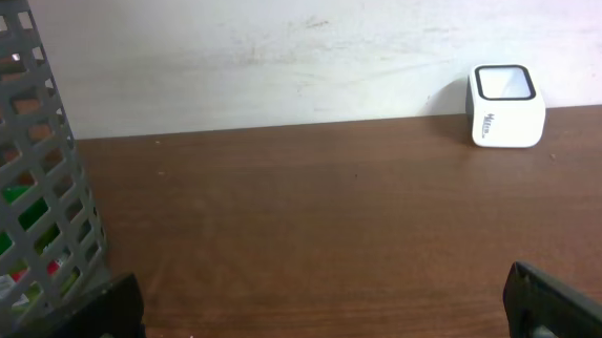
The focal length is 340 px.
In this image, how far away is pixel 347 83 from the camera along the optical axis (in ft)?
1.933

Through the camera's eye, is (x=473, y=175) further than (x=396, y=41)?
No

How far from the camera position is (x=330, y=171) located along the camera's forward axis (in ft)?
1.562

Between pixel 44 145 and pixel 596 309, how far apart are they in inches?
11.87

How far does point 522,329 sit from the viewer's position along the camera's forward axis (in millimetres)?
82

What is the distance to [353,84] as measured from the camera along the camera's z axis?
589 millimetres

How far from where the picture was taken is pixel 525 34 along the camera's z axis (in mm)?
520

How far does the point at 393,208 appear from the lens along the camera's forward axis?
1.282ft

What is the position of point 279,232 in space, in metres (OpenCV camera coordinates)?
(-0.023, 0.070, 0.378)

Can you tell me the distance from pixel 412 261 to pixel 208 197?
271mm

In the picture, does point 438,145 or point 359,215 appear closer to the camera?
point 359,215

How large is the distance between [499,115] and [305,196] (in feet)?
0.952

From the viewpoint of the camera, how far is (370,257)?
32.9 centimetres

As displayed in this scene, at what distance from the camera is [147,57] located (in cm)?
60.2

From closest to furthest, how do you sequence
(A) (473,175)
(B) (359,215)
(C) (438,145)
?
(B) (359,215) → (A) (473,175) → (C) (438,145)

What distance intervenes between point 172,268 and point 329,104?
15.20 inches

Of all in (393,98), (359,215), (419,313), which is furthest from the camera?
(393,98)

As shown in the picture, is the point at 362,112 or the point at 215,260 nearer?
the point at 215,260

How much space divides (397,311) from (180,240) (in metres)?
0.243

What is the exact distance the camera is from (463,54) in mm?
545

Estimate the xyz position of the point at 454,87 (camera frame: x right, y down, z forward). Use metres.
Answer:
(0.264, -0.140, 0.574)

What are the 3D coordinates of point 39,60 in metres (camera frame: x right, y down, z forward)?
(-0.184, -0.077, 0.246)

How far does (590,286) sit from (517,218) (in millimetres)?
91
